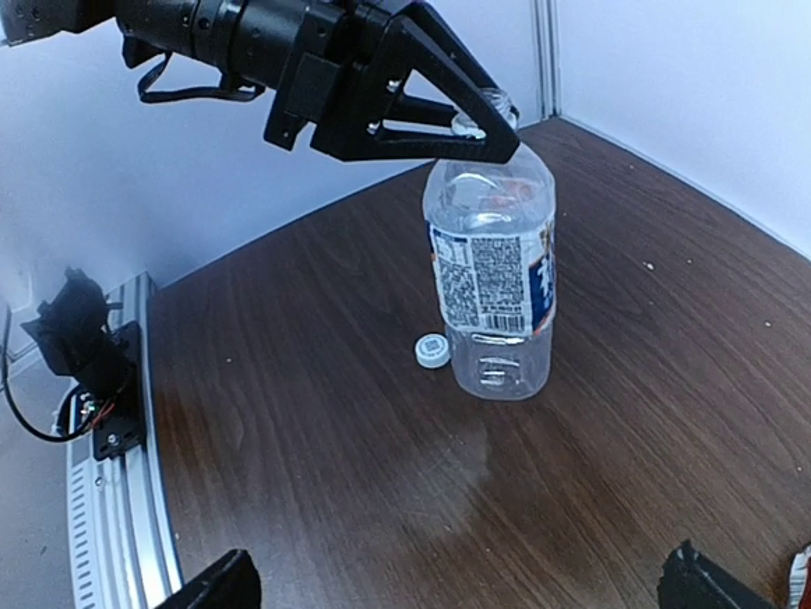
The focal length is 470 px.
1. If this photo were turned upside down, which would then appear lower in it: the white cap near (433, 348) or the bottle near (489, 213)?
The bottle.
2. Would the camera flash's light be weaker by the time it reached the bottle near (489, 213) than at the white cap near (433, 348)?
No.
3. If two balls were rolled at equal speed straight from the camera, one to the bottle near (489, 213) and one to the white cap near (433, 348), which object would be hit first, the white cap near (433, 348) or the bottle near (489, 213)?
The bottle.
